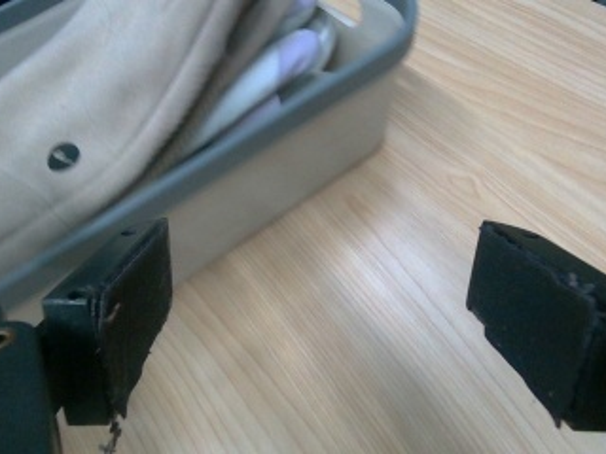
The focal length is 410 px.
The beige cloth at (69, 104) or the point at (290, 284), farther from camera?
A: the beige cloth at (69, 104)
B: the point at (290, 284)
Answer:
B
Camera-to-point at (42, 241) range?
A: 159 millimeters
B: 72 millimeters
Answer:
A
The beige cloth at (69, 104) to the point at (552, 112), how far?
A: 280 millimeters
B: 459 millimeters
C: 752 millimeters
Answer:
A
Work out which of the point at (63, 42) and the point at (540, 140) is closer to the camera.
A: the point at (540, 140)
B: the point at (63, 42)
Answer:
B
